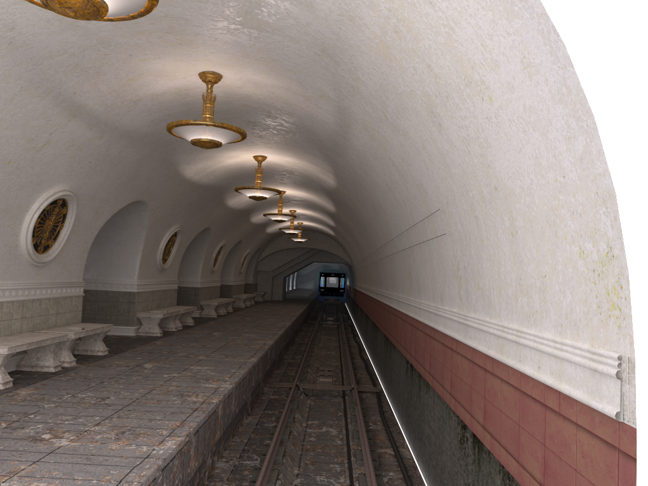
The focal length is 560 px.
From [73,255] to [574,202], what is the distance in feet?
28.5

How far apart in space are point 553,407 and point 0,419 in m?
4.96

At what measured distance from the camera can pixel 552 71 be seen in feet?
7.89

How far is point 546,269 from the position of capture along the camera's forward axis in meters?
3.01

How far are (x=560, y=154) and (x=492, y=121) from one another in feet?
2.50

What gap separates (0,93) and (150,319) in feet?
24.8

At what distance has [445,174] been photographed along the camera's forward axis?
186 inches

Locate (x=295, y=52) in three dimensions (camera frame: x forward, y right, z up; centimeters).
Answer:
(573, -29, 195)

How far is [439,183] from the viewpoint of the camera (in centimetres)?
503

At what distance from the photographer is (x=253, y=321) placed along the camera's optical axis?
17.8 metres

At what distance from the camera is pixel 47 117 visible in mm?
6749

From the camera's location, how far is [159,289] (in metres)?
14.2

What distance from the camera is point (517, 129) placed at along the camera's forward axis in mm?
2962

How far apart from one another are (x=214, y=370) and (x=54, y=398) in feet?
8.63

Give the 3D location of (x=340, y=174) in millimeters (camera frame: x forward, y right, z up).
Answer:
(10705, 308, 1310)

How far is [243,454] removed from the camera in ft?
25.7

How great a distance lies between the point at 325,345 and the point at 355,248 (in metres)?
3.93

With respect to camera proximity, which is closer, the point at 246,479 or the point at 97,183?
the point at 246,479

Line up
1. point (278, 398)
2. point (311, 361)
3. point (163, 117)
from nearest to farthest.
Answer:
1. point (163, 117)
2. point (278, 398)
3. point (311, 361)

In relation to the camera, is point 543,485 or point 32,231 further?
point 32,231

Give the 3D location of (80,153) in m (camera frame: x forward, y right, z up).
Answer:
(8.01, -3.47, 1.28)

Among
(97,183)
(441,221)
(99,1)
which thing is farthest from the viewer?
(97,183)

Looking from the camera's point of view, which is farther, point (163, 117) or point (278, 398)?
point (278, 398)
